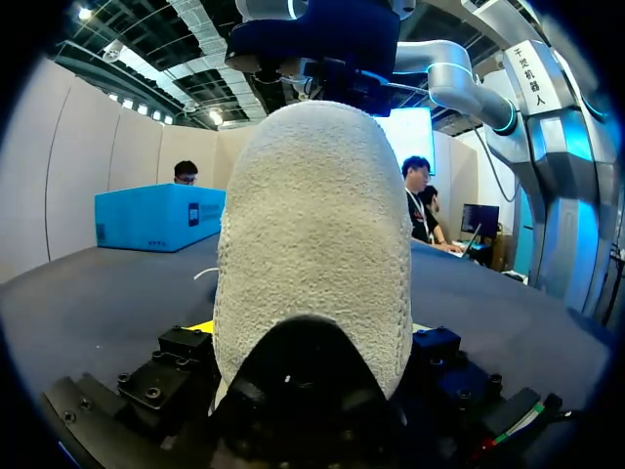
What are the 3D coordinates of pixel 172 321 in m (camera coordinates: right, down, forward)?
(-0.122, 0.073, 0.141)

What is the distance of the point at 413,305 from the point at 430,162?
174.7cm

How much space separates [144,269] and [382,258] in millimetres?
346

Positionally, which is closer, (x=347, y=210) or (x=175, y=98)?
(x=347, y=210)

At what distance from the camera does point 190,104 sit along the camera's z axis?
3962 millimetres

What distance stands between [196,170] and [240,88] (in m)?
3.839

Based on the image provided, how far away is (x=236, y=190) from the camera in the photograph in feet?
0.233

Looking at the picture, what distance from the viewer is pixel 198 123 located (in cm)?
452.8

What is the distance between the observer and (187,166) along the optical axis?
132.9 centimetres

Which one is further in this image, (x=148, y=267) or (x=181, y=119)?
(x=181, y=119)

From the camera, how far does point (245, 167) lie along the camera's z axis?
7.1 cm

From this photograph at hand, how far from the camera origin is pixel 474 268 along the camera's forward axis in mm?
313

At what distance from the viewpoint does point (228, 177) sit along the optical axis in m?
2.468

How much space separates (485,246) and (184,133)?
383.6 cm

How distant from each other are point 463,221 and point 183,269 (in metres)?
2.845

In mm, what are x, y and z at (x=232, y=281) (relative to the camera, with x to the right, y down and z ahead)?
(-26, 14, 64)

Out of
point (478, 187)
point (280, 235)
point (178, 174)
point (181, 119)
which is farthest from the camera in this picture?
point (181, 119)

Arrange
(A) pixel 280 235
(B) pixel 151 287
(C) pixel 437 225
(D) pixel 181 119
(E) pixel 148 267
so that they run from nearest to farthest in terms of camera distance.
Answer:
1. (A) pixel 280 235
2. (B) pixel 151 287
3. (E) pixel 148 267
4. (C) pixel 437 225
5. (D) pixel 181 119

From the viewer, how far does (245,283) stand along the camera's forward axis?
0.202ft

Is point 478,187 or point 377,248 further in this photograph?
point 478,187

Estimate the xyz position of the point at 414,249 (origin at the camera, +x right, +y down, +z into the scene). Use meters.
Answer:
(0.265, 0.027, 0.480)

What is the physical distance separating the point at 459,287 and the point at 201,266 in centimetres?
39.1

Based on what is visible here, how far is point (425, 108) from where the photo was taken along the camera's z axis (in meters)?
1.382
